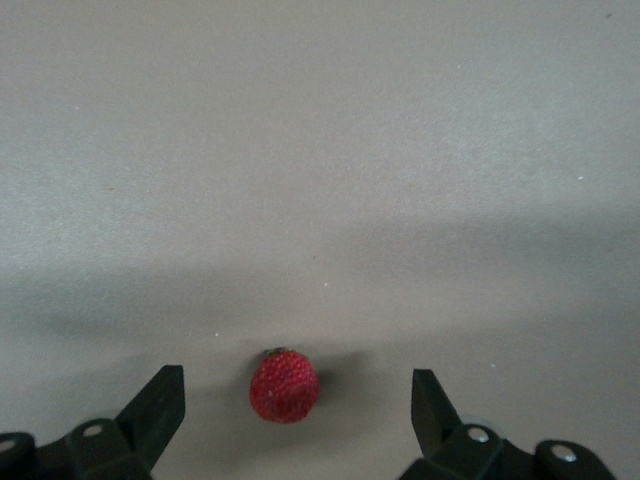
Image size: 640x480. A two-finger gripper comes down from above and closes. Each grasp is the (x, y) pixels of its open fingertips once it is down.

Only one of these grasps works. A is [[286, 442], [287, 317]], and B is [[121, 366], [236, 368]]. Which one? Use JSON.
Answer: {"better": "A", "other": "misses"}

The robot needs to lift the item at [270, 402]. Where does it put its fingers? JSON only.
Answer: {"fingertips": [[228, 376], [339, 384]]}

